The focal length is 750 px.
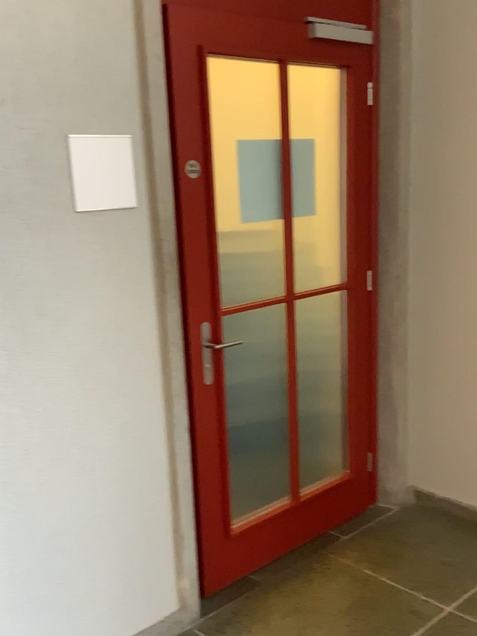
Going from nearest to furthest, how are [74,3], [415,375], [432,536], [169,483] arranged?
1. [74,3]
2. [169,483]
3. [432,536]
4. [415,375]

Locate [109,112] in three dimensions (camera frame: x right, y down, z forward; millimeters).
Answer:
(-383, -611, 2269)

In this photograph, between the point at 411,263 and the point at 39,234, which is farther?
the point at 411,263

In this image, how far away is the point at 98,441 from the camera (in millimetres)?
2370

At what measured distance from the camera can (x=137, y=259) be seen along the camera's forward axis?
2.39 metres

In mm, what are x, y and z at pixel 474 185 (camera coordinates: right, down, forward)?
(984, -550, 3099)

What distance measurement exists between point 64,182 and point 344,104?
152 centimetres

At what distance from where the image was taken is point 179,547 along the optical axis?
2.62 metres

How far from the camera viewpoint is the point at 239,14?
265cm

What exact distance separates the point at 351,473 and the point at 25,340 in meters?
1.82

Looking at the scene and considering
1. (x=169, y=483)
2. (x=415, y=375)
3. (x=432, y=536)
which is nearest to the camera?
(x=169, y=483)

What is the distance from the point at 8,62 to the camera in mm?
2029

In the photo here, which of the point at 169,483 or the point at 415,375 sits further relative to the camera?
the point at 415,375

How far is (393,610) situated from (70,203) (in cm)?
182

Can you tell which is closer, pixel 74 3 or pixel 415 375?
pixel 74 3

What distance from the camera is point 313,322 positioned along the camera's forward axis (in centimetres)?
322

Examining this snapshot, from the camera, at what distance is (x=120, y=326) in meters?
2.37

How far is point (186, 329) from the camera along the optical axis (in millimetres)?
2620

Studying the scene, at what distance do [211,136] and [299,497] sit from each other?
1.55m

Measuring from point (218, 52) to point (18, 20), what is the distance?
0.77m

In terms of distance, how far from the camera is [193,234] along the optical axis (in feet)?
8.54

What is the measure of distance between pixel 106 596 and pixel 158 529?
0.28 metres

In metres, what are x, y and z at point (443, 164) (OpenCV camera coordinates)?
(0.88, -0.66, 3.19)
